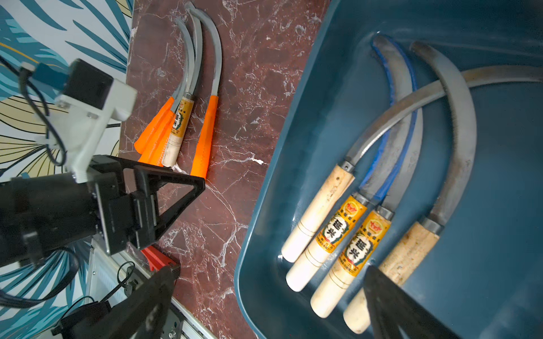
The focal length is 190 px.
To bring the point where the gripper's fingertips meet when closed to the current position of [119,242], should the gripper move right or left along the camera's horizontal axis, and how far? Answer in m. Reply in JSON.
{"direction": "left", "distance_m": 0.125}

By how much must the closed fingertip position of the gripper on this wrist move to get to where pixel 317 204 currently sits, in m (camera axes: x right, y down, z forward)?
(0.058, -0.011, 0.126)

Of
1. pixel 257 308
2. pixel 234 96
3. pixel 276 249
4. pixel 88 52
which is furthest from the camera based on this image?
pixel 88 52

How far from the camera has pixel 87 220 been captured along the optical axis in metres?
0.159

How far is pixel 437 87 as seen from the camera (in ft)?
0.582

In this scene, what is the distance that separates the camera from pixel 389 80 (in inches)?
7.79

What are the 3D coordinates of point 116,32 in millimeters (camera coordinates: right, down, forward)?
(-389, -326, 495)

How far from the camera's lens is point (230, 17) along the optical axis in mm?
308

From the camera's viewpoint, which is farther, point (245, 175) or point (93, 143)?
point (245, 175)

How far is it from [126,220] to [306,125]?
188 millimetres

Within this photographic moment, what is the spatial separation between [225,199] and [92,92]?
21.0 centimetres

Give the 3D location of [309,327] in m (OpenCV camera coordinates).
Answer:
(0.050, 0.176, 0.225)

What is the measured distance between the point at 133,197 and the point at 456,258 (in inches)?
11.79

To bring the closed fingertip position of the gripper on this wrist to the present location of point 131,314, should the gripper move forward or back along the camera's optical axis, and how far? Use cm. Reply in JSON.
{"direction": "back", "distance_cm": 2.9}

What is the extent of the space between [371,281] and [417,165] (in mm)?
153

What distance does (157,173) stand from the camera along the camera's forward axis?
174mm

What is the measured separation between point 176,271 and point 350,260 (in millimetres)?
330

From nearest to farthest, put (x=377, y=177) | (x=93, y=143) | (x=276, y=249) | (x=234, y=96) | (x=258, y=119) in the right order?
(x=93, y=143) → (x=377, y=177) → (x=276, y=249) → (x=258, y=119) → (x=234, y=96)

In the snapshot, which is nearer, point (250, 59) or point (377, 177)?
point (377, 177)

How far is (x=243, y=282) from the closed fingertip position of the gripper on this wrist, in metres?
0.150

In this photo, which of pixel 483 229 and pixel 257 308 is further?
pixel 257 308

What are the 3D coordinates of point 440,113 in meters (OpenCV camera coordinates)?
(0.167, -0.048, 0.183)

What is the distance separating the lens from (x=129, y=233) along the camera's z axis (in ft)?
0.566

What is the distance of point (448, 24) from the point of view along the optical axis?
173 mm

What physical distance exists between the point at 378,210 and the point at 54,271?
791 millimetres

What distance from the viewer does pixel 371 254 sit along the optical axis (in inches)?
8.35

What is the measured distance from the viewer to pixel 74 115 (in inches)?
6.16
